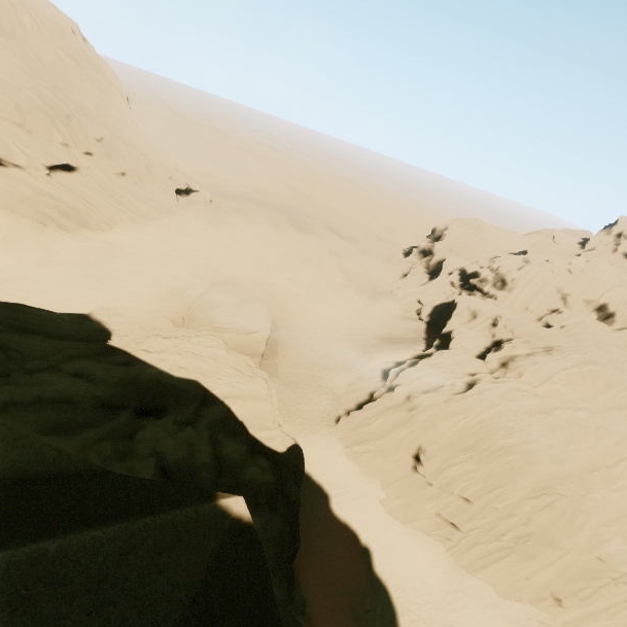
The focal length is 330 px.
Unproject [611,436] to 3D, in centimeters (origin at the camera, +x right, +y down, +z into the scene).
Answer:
(2542, 1044, 2798)

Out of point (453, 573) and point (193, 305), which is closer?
point (453, 573)

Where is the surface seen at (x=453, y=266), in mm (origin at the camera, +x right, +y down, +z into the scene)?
(26761, -9088, 62308)

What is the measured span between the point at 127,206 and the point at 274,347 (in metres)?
25.5

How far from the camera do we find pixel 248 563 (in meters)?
1.49

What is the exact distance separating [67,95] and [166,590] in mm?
51842

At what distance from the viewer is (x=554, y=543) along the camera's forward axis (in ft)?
80.1

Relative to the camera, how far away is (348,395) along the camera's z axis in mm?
34545

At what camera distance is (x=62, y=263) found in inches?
1326

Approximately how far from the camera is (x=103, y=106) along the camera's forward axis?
131 feet

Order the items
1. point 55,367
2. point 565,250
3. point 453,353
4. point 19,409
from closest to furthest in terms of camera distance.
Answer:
point 19,409 < point 55,367 < point 453,353 < point 565,250

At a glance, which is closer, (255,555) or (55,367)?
(255,555)

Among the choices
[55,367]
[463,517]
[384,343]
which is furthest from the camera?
[384,343]

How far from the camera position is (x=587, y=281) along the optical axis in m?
41.4

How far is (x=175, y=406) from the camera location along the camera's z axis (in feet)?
53.0

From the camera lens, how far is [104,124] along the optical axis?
1571 inches

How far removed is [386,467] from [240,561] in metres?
30.1

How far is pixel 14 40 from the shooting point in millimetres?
33899

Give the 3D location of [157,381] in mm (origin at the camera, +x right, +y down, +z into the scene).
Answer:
(-7521, 3255, 16045)

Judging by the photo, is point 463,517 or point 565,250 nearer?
point 463,517

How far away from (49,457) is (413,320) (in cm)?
5437

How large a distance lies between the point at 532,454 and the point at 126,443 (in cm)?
2664

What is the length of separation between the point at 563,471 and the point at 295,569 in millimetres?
20841
